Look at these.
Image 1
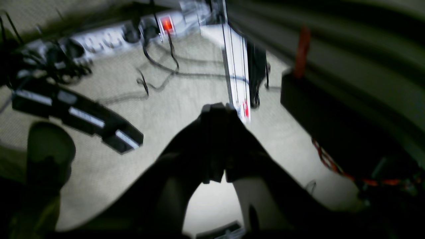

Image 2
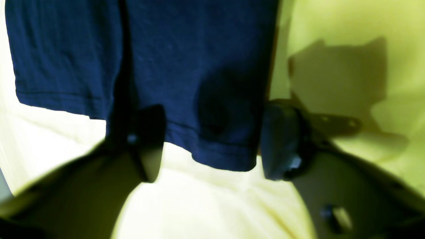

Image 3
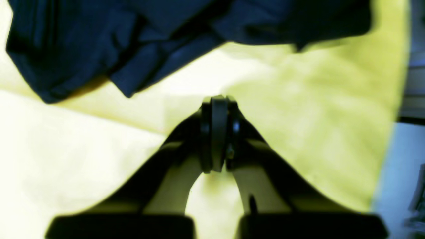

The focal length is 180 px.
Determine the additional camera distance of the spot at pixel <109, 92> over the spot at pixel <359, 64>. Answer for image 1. It's 0.386 meters deeper.
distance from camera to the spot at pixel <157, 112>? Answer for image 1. Close to 0.588 meters.
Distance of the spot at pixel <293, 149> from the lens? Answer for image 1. Estimated at 0.818 meters.
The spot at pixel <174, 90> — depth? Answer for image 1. Around 0.552 meters.
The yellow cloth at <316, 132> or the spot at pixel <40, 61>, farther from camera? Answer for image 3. The yellow cloth at <316, 132> sits farther back.
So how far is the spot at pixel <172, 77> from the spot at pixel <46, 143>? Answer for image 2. 0.287 meters or so.
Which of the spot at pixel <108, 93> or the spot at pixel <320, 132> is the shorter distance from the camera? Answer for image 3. Going with the spot at pixel <108, 93>.
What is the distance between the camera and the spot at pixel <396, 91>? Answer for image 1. It's roughly 0.111 meters from the lens.
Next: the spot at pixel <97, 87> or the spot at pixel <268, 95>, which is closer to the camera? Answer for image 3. I'd say the spot at pixel <97, 87>.
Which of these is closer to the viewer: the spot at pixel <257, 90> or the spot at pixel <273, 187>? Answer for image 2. That would be the spot at pixel <257, 90>.
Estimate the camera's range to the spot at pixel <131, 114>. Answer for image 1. Roughly 0.572 meters from the viewpoint.
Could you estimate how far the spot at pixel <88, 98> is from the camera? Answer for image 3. Close to 0.106 meters.
